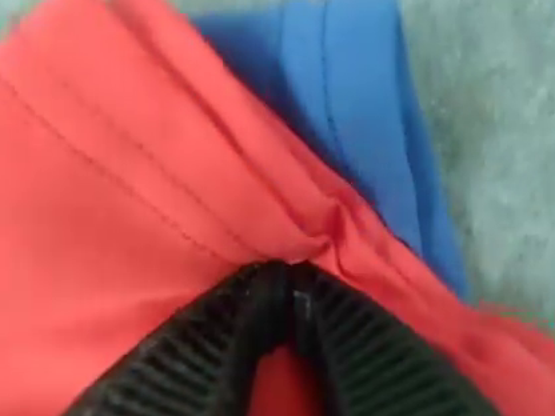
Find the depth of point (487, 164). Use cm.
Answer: Roughly 11.9 centimeters.
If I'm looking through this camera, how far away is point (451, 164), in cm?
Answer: Roughly 12.0 centimeters.
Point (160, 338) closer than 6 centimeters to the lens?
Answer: No.
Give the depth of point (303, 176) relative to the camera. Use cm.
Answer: Roughly 11.3 centimeters.
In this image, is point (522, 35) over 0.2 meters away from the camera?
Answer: No.
